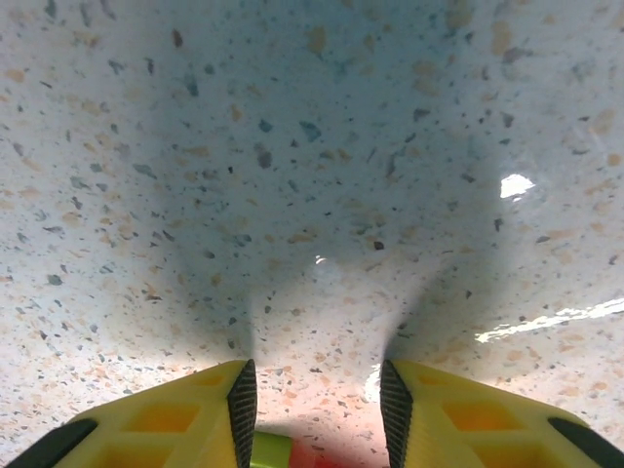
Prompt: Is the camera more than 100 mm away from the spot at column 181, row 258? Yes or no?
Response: no

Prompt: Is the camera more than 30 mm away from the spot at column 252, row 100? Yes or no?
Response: yes

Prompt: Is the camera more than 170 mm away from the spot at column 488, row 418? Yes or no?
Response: no

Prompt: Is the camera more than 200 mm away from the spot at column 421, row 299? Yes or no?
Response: no

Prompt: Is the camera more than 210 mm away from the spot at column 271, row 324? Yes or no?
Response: no

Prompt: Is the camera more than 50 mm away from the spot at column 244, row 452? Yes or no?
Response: yes

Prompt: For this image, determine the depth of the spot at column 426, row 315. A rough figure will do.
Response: 83 mm

